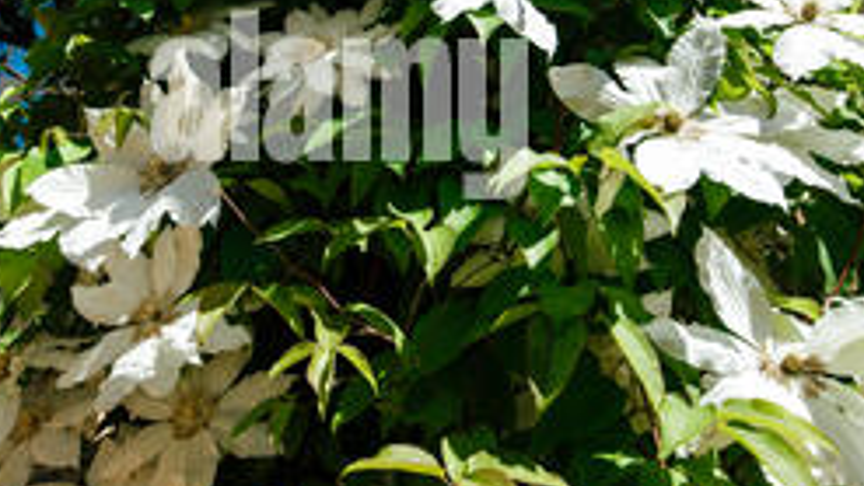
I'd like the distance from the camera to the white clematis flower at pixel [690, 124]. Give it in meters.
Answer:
It's about 0.425 m away.
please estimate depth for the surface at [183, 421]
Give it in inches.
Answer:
Around 19.0 in.
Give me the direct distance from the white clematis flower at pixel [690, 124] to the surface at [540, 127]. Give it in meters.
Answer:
My estimate is 0.078 m.
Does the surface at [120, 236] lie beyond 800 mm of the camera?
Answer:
No
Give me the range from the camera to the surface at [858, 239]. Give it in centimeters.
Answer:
About 45.3 cm from the camera.
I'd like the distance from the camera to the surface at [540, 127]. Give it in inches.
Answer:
The surface at [540, 127] sits about 18.7 in away.
